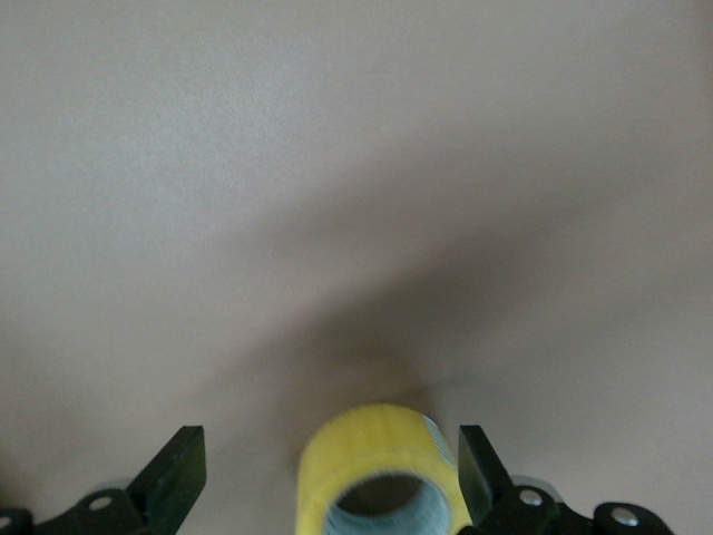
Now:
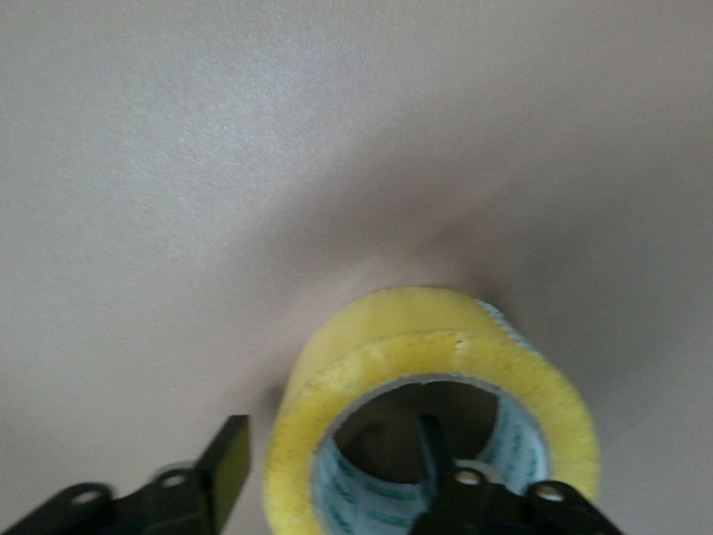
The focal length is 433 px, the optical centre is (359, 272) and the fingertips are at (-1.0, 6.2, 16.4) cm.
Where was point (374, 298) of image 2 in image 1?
[366, 413]
